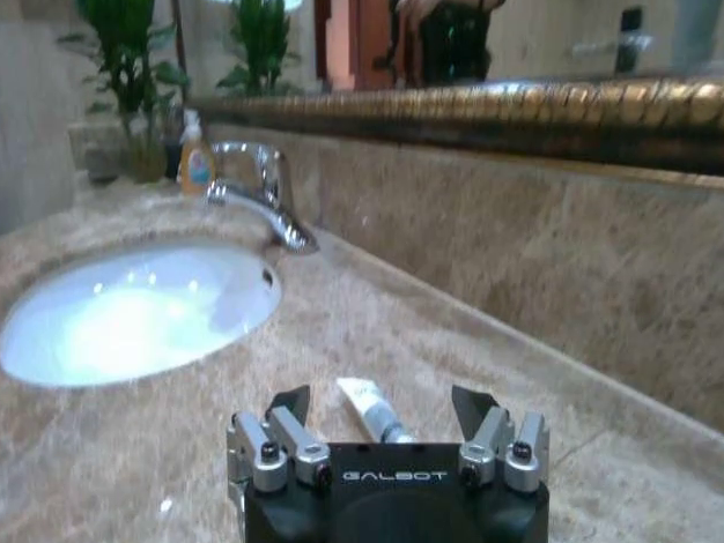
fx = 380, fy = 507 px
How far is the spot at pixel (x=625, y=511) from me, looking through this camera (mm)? 213 mm
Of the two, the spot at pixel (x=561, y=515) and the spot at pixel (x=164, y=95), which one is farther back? the spot at pixel (x=164, y=95)
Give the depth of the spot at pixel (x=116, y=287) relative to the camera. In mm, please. 603 mm
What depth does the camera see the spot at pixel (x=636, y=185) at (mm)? 278 mm
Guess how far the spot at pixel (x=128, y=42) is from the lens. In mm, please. 1048 mm
